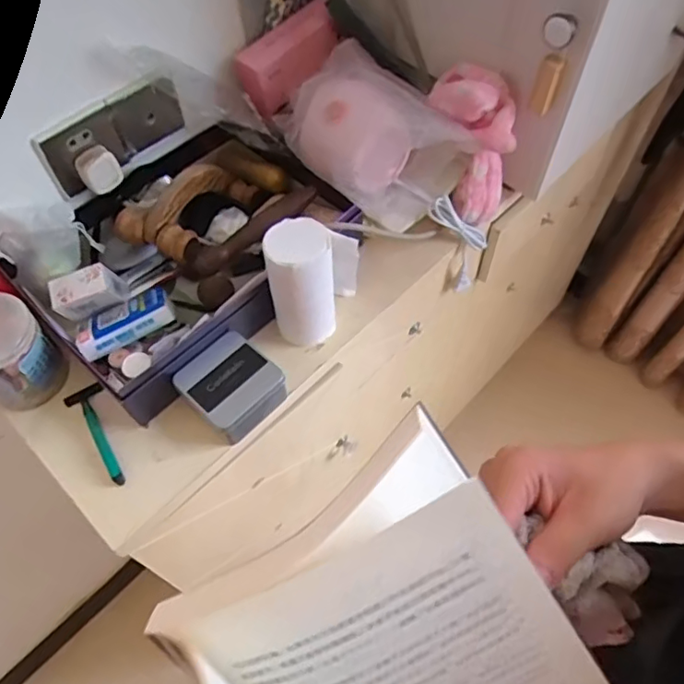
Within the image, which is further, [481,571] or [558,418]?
[558,418]

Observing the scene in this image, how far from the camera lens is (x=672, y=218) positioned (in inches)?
51.48

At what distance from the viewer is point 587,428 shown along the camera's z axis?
179.1 centimetres

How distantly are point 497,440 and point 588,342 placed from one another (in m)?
0.464

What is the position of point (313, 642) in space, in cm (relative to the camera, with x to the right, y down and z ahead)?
(-1.0, 11.1, 21.2)

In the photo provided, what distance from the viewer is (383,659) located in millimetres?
218

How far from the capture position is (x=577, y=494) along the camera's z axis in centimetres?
30.0

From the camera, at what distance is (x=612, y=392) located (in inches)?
70.72

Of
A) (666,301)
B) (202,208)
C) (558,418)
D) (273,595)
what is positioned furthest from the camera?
(558,418)

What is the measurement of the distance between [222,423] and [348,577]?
37.7 centimetres

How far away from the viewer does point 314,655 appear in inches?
8.48

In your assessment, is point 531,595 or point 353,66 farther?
point 353,66

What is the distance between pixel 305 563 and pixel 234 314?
44.2cm

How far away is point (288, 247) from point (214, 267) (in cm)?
16.2

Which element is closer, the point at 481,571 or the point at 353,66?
the point at 481,571

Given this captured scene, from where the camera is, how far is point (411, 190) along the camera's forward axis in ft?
2.397

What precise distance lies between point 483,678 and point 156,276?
1.952 feet

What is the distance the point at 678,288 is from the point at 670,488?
1.251 m

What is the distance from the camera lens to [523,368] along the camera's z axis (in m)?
1.670

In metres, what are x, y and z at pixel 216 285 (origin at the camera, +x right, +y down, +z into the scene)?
(-0.146, -0.066, 0.661)

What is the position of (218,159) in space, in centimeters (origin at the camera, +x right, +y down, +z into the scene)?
(-16.0, -23.6, 74.1)

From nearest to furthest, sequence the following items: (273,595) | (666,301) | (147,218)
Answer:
(273,595), (147,218), (666,301)

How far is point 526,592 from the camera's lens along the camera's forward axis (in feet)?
0.709
